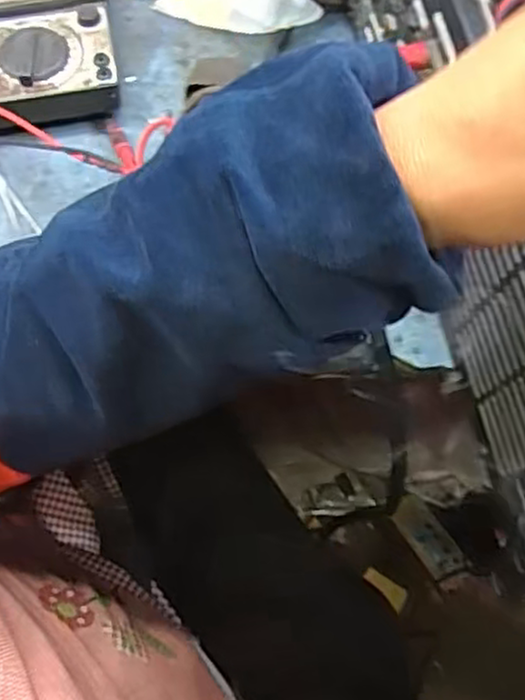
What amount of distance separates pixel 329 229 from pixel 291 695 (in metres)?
0.442

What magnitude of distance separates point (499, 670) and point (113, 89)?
1093 mm

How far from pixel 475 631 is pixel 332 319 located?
3.649 feet

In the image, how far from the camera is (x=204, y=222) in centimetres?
25.0

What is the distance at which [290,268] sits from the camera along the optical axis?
0.240 metres

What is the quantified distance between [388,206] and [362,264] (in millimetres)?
21

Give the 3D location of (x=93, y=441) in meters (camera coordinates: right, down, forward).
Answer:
(-0.081, 0.041, 0.341)

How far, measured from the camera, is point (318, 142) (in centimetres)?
23.1

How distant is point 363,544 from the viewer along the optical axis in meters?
1.218

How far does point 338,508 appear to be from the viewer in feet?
4.060

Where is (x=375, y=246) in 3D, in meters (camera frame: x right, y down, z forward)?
(0.033, -0.033, 0.226)

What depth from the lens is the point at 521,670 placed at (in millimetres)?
1211

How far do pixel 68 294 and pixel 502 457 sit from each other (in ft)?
0.822

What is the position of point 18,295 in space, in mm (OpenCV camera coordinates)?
(-104, -25, 299)

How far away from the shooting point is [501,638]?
123.0 cm

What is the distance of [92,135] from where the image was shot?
1.629 ft

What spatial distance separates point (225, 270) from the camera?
0.835ft
